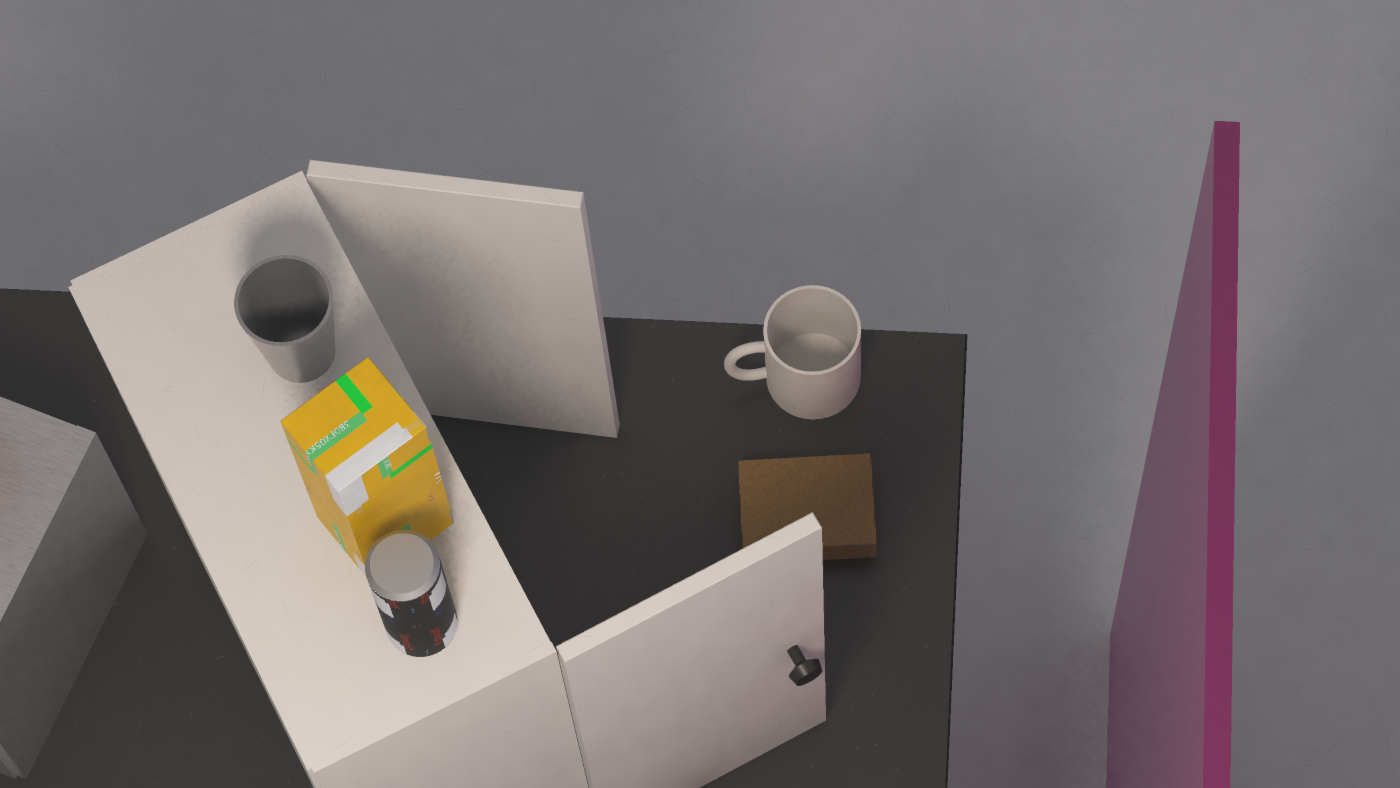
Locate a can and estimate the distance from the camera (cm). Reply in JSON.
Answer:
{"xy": [411, 593], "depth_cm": 258.5}

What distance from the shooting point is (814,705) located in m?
3.123

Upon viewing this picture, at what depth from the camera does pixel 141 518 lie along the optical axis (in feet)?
10.749

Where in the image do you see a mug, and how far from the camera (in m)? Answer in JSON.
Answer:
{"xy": [807, 352], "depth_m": 3.308}

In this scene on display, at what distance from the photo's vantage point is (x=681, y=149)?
14.211 feet

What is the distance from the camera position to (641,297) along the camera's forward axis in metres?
4.262

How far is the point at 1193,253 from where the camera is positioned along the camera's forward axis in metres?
3.076

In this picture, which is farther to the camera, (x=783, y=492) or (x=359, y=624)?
(x=783, y=492)

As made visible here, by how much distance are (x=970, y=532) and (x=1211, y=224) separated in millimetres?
1282

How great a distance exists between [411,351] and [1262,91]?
150.9 centimetres

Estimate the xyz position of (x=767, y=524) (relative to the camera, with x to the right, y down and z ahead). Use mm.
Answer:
(59, 113, 3214)

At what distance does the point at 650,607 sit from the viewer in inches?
106.90

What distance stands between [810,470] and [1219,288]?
1.649ft

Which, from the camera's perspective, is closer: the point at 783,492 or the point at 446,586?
the point at 446,586

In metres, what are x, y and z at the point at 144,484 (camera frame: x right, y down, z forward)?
(-0.493, 0.080, 3.289)

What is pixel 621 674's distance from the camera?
2793mm

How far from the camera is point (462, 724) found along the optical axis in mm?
2744

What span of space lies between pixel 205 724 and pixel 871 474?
2.022 feet

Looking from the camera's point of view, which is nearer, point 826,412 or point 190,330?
point 190,330
